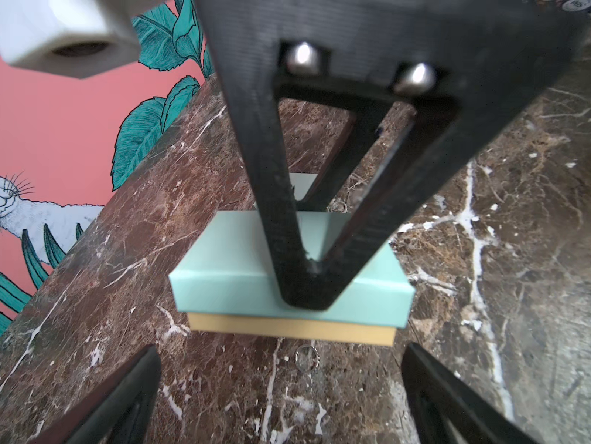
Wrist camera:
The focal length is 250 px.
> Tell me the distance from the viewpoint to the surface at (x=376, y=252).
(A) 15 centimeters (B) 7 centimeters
(B)
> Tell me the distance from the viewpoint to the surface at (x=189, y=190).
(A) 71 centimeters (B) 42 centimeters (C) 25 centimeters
(B)
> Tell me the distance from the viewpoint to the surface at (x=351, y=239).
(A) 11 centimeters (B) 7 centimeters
(B)
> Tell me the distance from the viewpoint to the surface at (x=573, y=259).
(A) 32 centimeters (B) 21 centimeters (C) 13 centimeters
(B)
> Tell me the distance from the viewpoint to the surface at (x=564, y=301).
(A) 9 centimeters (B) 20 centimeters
(B)
